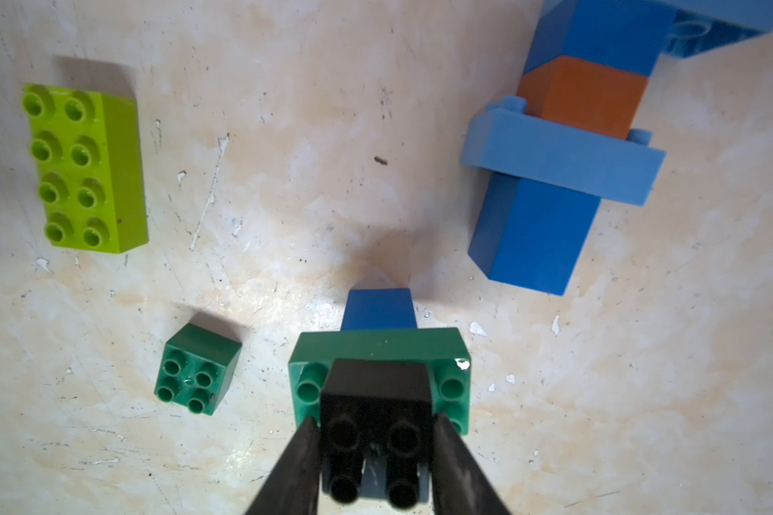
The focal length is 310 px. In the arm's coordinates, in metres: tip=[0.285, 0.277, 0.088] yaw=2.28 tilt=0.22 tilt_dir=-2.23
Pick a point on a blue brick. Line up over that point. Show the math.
Blue brick: pixel (380, 309)
Going straight down, the gripper lands at: (375, 431)
Gap right in the image ≈ 0.000 m
Gap up in the image ≈ 0.015 m
Image right, in the arm's axes = (cos(yaw), sin(yaw)) = (cos(2.28), sin(2.28)) = (-0.651, 0.759)
Image up, in the arm's axes = (-sin(yaw), cos(yaw)) = (-0.759, -0.651)
Move = gap right * image right + gap up * image up = 0.000 * (-0.651, 0.759) + 0.015 * (-0.759, -0.651) = (-0.011, -0.010) m
Goal = tip + move = (0.285, 0.277) + (-0.011, -0.010) = (0.274, 0.267) m
Length of the move = sqrt((-0.011)^2 + (-0.010)^2) = 0.015 m
Lined up before moving (within 0.02 m)? 0.015 < 0.02, so yes
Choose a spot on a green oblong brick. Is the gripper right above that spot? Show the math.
Green oblong brick: pixel (380, 346)
Going straight down, the gripper lands at: (375, 431)
Gap right in the image ≈ 0.001 m
Gap up in the image ≈ 0.016 m
Image right, in the arm's axes = (cos(yaw), sin(yaw)) = (cos(2.28), sin(2.28)) = (-0.651, 0.759)
Image up, in the arm's axes = (-sin(yaw), cos(yaw)) = (-0.759, -0.651)
Move = gap right * image right + gap up * image up = 0.001 * (-0.651, 0.759) + 0.016 * (-0.759, -0.651) = (-0.013, -0.010) m
Goal = tip + move = (0.285, 0.277) + (-0.013, -0.010) = (0.272, 0.267) m
Length of the move = sqrt((-0.013)^2 + (-0.010)^2) = 0.016 m
Lined up (within 0.02 m)? 0.016 < 0.02, so yes
